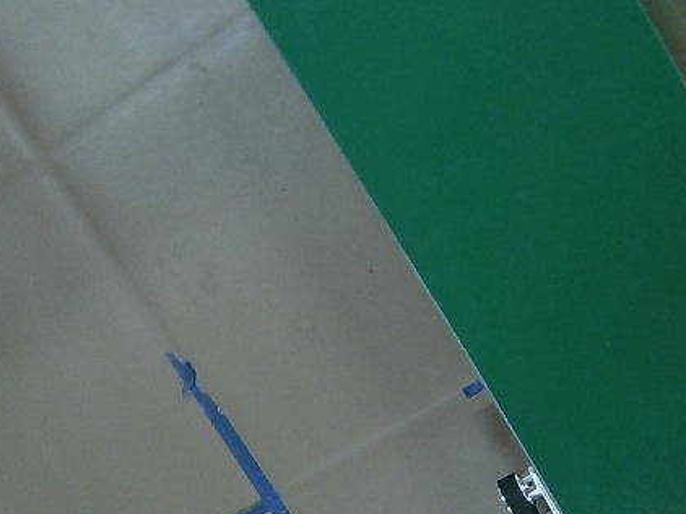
Operator: What's the camera depth reading for point (43, 501)?
a) 108.7 centimeters
b) 48.9 centimeters
c) 162.2 centimeters
d) 72.9 centimeters
Robot: b) 48.9 centimeters
Operator: Q: distance between point (43, 501) and point (361, 511)?
a) 20.6 centimeters
b) 9.5 centimeters
Robot: a) 20.6 centimeters
Operator: Camera-wise, point (517, 413) or point (202, 453), which is closer?
a) point (517, 413)
b) point (202, 453)
Robot: a) point (517, 413)
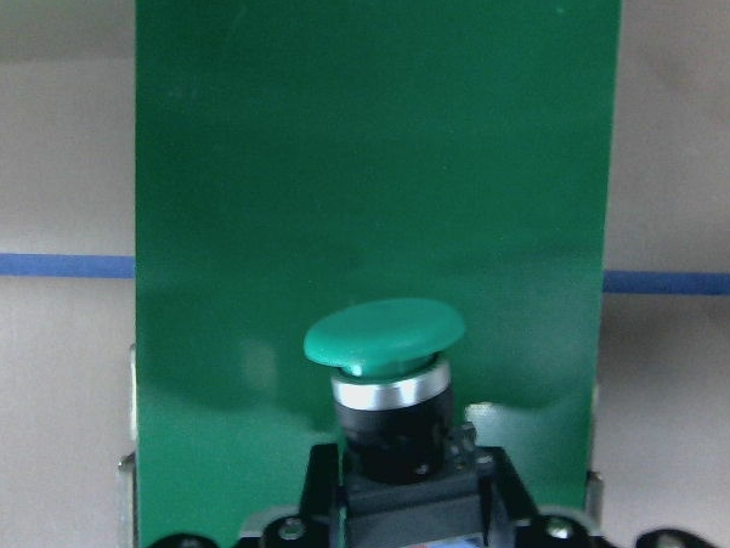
Operator: What's the camera depth reading for point (538, 75)?
a) 26.5 centimeters
b) 17.2 centimeters
Robot: b) 17.2 centimeters
Operator: Q: distance between point (290, 201) and point (475, 360)?
a) 23.0 centimeters
b) 13.4 centimeters
c) 7.8 centimeters
d) 4.5 centimeters
Robot: c) 7.8 centimeters
Operator: Camera-wise, point (475, 360) or point (716, 58), which is closer?
a) point (716, 58)
b) point (475, 360)
Robot: b) point (475, 360)
